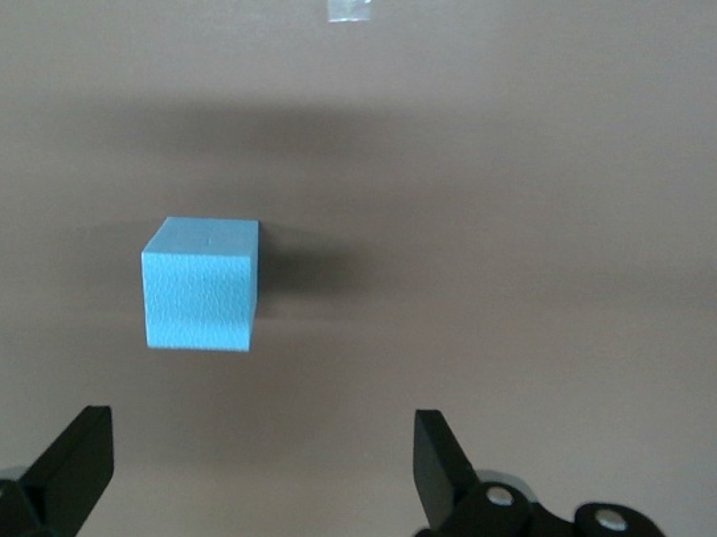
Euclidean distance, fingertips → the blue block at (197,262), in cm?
About 13.2 cm.
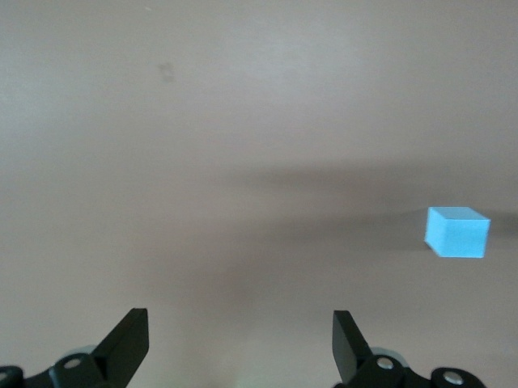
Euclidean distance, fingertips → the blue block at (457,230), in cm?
About 40.9 cm.
